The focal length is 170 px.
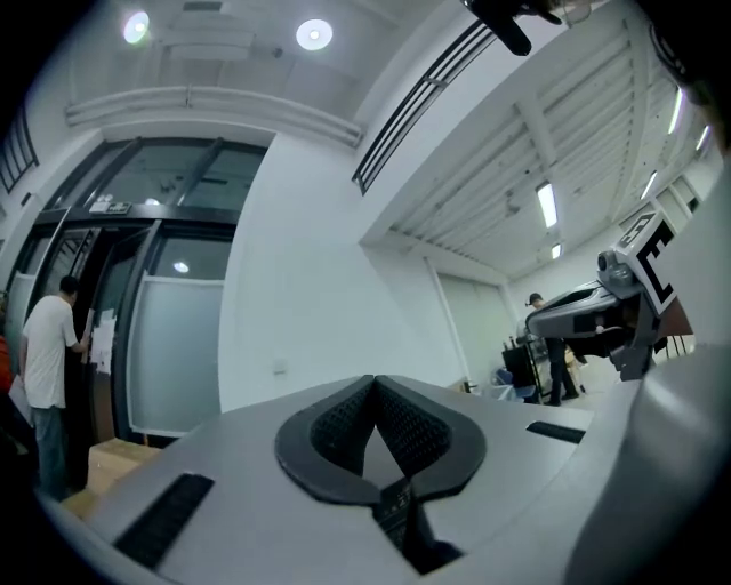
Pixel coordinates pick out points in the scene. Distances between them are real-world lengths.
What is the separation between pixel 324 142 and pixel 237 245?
267.3 centimetres

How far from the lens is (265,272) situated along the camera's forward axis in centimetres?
114.9

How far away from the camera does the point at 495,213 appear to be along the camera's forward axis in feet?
6.60

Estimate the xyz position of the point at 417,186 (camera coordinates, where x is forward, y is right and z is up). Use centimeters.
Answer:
(128.6, 39.1, 88.0)

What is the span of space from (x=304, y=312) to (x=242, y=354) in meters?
0.49

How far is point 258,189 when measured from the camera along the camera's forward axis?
1383 millimetres

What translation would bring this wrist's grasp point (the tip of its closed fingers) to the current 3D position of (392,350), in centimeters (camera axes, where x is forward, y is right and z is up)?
(136.9, 18.6, -45.6)

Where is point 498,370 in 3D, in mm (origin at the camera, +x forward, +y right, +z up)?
(2310, 2089, -1279)

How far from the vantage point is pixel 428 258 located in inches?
96.91

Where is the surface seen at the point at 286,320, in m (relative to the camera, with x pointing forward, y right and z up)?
(1.106, -0.574, -0.191)

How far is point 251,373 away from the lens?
85.9 centimetres

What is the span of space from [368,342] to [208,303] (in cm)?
135.1

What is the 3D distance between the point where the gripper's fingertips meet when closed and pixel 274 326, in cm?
114.8

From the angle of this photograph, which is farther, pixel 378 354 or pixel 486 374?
pixel 486 374

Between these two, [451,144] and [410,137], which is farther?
[410,137]

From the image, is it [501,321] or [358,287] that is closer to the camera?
[358,287]

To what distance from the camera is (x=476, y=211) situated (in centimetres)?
197.7

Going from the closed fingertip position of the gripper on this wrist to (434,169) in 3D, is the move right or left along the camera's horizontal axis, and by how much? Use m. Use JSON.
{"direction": "right", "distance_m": 0.493}

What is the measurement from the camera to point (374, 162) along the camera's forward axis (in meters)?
1.95

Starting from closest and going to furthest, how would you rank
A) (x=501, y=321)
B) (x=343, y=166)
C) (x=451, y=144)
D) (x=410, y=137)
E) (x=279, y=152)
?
(x=451, y=144), (x=410, y=137), (x=279, y=152), (x=343, y=166), (x=501, y=321)

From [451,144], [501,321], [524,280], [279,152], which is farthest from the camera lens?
[524,280]

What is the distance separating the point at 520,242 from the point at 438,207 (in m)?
2.51

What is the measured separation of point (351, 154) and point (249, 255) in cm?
282.7

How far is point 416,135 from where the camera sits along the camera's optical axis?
3.607ft

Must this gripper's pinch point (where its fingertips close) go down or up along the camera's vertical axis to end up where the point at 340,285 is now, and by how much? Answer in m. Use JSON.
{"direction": "up", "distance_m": 0.117}

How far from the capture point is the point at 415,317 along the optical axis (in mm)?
1820

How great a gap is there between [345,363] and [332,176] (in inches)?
91.46
